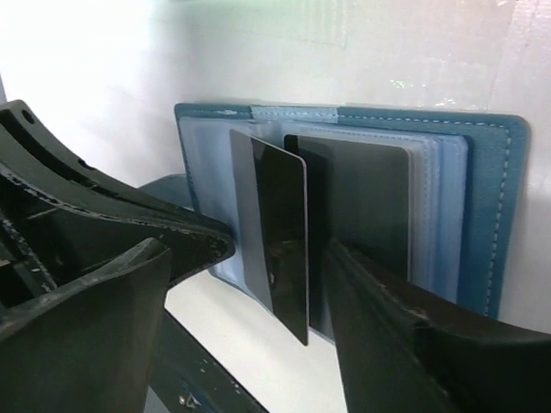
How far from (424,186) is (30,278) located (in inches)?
5.83

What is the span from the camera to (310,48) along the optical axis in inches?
5.61

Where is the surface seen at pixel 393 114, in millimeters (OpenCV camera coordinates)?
(36, -28, 126)

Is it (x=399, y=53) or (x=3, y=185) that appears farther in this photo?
(x=3, y=185)

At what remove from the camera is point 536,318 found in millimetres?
117

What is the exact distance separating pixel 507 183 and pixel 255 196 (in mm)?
95

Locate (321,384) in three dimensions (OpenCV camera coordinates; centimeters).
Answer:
(2.2, 8.7, 20.1)

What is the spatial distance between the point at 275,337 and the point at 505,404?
17.3cm

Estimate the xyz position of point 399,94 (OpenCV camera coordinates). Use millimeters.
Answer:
(37, -34, 125)

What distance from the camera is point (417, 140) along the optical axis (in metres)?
0.116

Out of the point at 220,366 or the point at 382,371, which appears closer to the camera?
the point at 382,371

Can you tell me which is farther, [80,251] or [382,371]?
[80,251]

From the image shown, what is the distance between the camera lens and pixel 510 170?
10.7 centimetres

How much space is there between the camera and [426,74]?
117 millimetres

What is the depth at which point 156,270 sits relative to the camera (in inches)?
5.18

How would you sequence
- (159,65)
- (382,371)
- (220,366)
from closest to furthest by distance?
(382,371)
(159,65)
(220,366)

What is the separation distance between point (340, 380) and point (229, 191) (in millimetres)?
100

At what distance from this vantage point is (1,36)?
43.3 centimetres

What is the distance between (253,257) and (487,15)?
129mm

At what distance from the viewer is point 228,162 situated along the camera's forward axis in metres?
0.181

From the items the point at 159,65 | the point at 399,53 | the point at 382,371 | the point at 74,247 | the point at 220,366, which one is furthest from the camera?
the point at 220,366

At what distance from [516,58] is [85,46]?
0.273m

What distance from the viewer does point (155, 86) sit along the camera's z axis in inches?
8.87
